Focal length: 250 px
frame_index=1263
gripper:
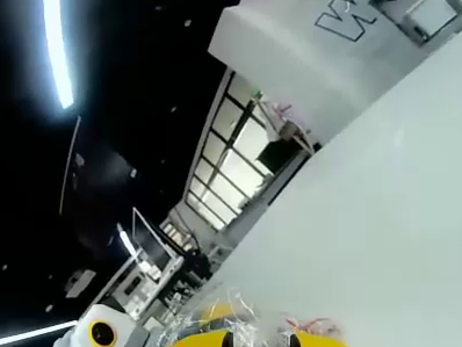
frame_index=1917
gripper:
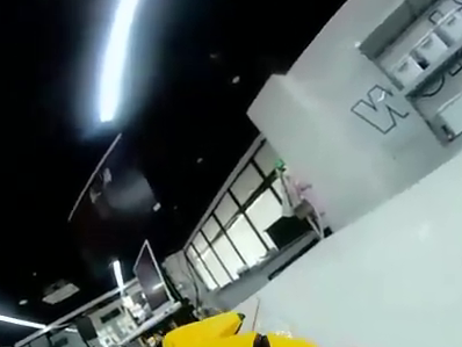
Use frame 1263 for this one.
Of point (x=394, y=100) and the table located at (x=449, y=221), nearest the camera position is the table located at (x=449, y=221).
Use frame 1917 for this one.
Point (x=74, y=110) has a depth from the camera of 2.05 m.
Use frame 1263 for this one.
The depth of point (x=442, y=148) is 0.19 m.
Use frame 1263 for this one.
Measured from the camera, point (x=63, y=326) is 3.61 m away.
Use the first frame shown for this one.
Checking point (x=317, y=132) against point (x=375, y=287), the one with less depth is point (x=375, y=287).
